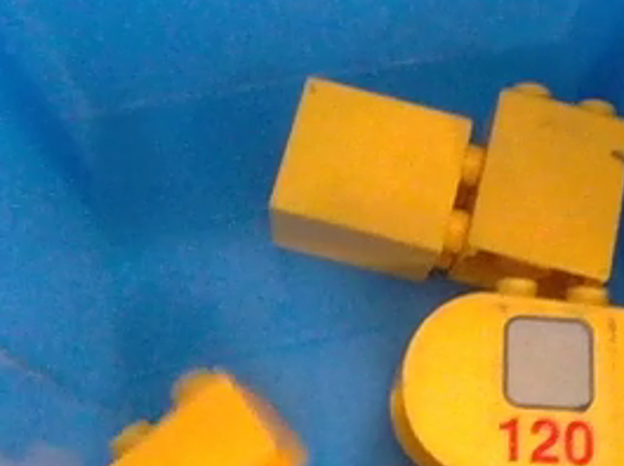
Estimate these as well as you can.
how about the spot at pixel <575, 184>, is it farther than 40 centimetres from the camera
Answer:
no
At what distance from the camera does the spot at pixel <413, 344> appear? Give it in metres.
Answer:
It's 0.191 metres away.
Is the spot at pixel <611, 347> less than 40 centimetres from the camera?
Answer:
yes
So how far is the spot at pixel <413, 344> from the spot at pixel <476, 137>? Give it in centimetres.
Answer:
Approximately 6.5 centimetres.
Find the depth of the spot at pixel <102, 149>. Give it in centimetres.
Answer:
Maybe 22.2 centimetres.
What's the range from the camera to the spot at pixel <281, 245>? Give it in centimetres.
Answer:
About 22.8 centimetres from the camera.
